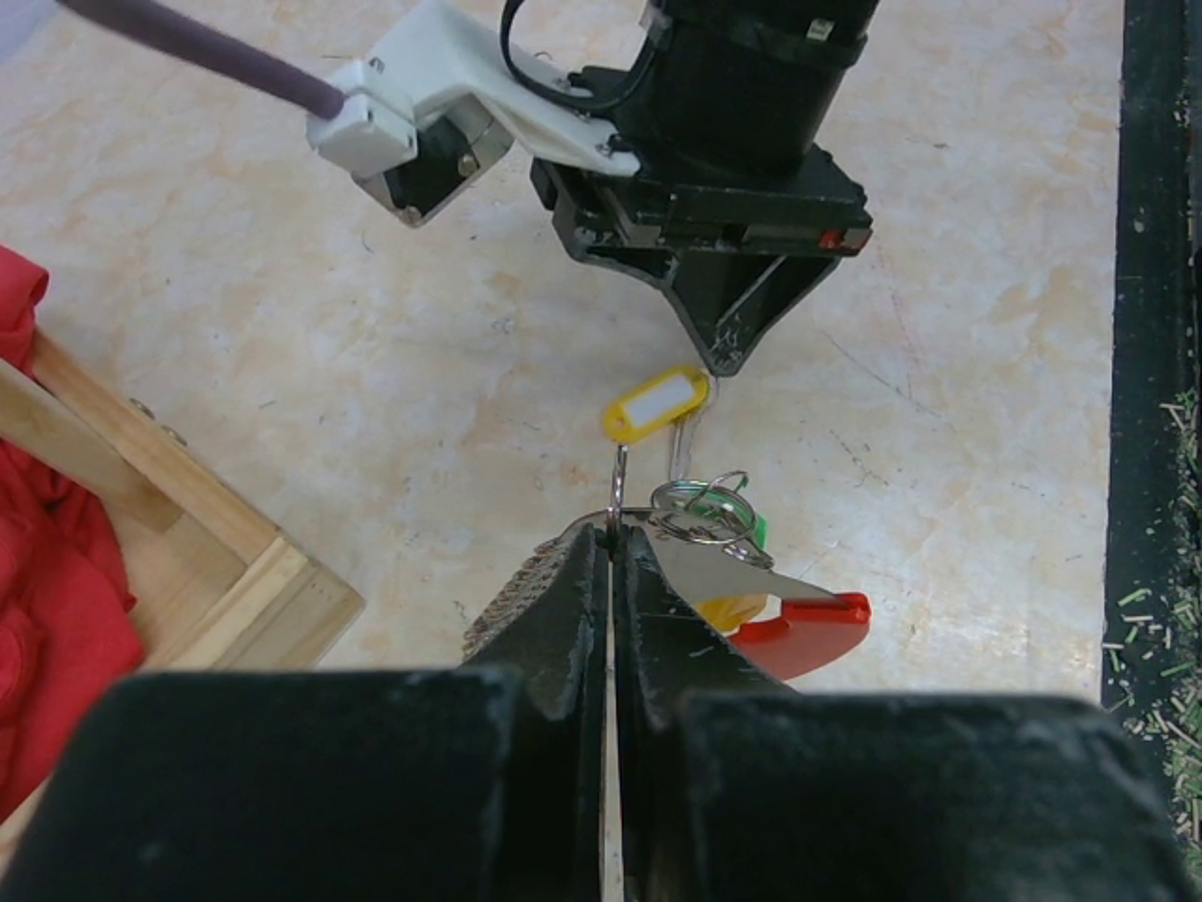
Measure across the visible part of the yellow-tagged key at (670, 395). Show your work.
Actual span ≈ 5.0 cm
Edges: (605, 431), (706, 376)
Span in the image = √((706 - 605)² + (431 - 376)²) = 115 px
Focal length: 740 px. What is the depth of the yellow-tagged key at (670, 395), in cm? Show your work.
Distance = focal length × actual span / span in the image = 740 × 5.0 / 115 = 32.2 cm
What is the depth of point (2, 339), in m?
0.28
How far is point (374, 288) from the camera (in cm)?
37.2
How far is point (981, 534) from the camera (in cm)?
28.2
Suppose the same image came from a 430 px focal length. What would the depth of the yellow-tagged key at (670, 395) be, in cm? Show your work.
Distance = focal length × actual span / span in the image = 430 × 5.0 / 115 = 18.7 cm
